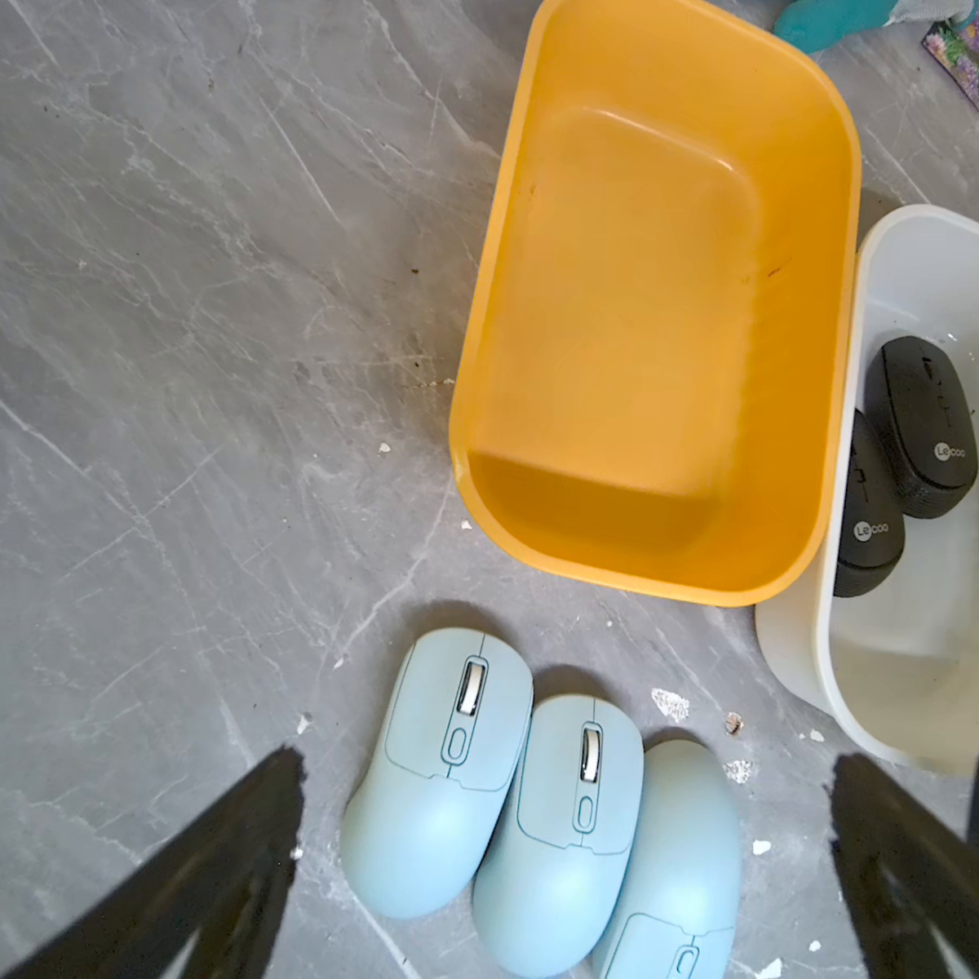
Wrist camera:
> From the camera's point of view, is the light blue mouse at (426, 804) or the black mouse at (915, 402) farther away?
the black mouse
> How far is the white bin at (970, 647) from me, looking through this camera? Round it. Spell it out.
thirty-two centimetres
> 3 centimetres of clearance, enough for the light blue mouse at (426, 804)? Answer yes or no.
no
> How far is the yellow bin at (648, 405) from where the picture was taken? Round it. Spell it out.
twenty-eight centimetres
